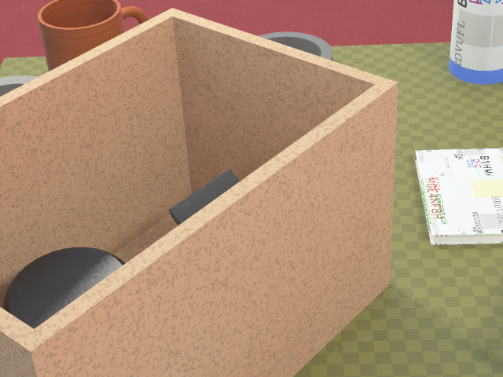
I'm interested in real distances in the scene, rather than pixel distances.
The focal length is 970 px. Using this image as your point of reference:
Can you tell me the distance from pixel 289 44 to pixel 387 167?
387 millimetres

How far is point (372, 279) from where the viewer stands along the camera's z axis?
2.261 ft

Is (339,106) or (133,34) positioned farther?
(133,34)

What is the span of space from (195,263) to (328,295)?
6.23 inches

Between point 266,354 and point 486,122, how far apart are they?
387 mm

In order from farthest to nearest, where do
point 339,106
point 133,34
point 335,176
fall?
point 133,34, point 339,106, point 335,176

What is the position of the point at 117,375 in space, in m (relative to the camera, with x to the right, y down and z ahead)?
(-0.068, 0.095, 0.492)

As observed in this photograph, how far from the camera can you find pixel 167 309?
1.660 ft

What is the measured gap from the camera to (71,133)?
675 millimetres

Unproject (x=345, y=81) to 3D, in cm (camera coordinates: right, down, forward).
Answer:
(6.1, -7.0, 63.1)

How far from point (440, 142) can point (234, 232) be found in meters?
0.39

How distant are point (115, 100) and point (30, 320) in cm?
17.9

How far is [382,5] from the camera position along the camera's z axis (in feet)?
8.77

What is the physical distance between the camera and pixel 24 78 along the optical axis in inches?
35.63

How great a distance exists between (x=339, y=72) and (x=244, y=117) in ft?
0.35

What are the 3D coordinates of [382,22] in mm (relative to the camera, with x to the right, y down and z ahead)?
(351, -445, 2591)

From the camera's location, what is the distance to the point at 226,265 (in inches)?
21.08

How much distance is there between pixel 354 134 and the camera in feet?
1.96

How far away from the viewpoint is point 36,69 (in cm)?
102.1

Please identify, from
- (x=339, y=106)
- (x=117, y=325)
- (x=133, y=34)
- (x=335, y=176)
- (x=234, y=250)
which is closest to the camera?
(x=117, y=325)

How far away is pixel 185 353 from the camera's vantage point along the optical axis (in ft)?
1.75
